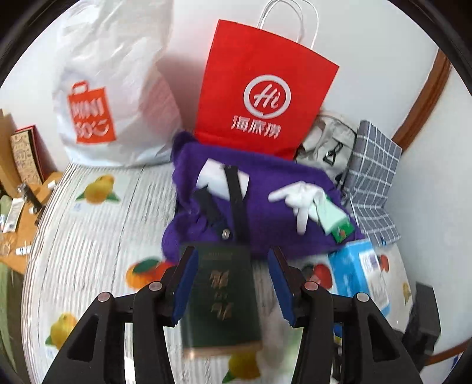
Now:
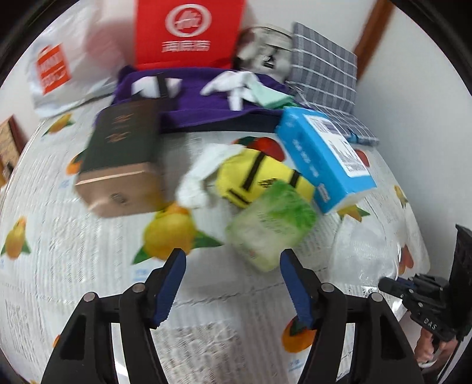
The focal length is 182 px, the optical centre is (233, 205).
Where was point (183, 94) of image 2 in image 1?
[249, 193]
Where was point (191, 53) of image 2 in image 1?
[259, 137]
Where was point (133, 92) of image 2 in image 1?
[199, 184]
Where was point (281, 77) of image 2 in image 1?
[335, 174]
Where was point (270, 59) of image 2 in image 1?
[332, 155]
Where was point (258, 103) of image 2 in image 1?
[320, 224]
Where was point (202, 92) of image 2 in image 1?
[269, 198]
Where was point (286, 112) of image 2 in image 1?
[346, 250]
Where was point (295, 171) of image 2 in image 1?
hidden
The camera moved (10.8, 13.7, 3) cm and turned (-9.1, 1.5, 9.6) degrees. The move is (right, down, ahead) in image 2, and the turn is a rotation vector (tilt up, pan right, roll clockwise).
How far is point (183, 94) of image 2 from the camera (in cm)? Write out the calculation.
In image 1: (249, 193)
Lens distortion: too large to triangulate
Depth by eye ≈ 29.2 cm
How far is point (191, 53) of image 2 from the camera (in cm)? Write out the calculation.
In image 1: (259, 137)
Lens distortion: too large to triangulate
Depth by eye ≈ 28.5 cm
